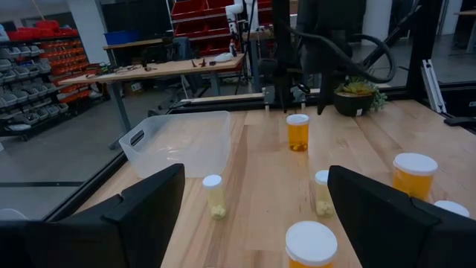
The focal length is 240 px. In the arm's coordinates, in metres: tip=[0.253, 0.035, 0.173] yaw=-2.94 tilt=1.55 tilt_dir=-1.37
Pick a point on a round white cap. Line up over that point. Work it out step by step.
Round white cap: pixel (212, 181)
Where the gripper would land: below the image
Offset right in the image ≈ -0.061 m
Offset up in the image ≈ 0.188 m
Image right, in the arm's axes = (cos(yaw), sin(yaw)) = (cos(-2.94), sin(-2.94)) = (-0.980, -0.200)
Image up, in the arm's axes = (-sin(yaw), cos(yaw)) = (0.200, -0.980)
Move = offset right · image right + offset up · image up = -0.061 · (-0.980, -0.200) + 0.188 · (0.200, -0.980) = (0.097, -0.172) m
New position = tip + move = (0.253, 0.035) + (0.097, -0.172) = (0.350, -0.137) m
Length of the move = √(0.097² + (-0.172)²) = 0.197 m
Lined up to begin with (within 0.02 m)? 0.197 ≥ 0.02, so no
